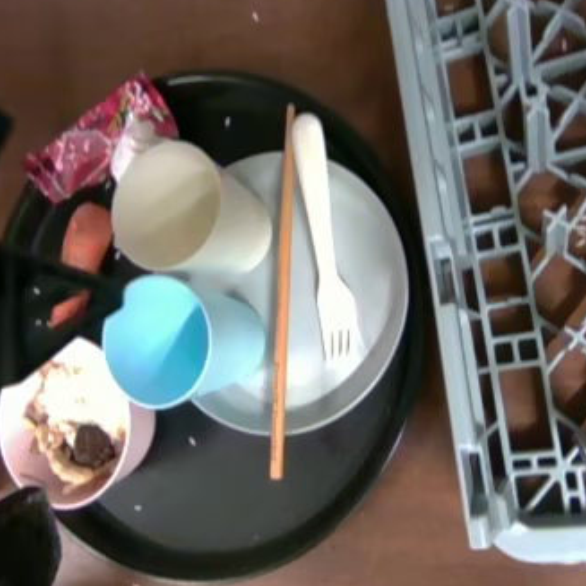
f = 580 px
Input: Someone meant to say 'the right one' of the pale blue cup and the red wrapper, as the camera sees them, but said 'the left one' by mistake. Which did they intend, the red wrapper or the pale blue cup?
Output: the pale blue cup
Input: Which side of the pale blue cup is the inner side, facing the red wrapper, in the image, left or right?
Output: left
